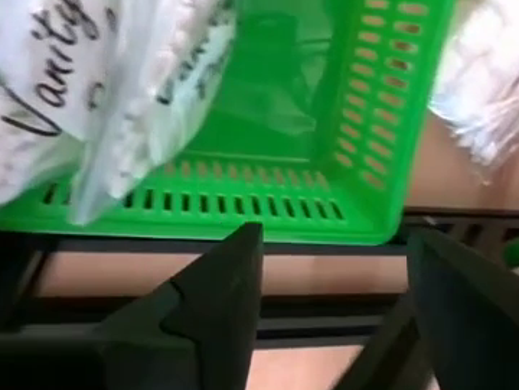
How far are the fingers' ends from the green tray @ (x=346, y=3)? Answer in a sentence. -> Right now, the green tray @ (x=346, y=3) is 134 millimeters from the gripper tips.
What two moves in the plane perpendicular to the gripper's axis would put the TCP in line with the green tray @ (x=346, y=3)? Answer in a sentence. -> The in-plane displacement from the gripper axis to the green tray @ (x=346, y=3) amounts to 14 millimeters to the right and 48 millimeters up.
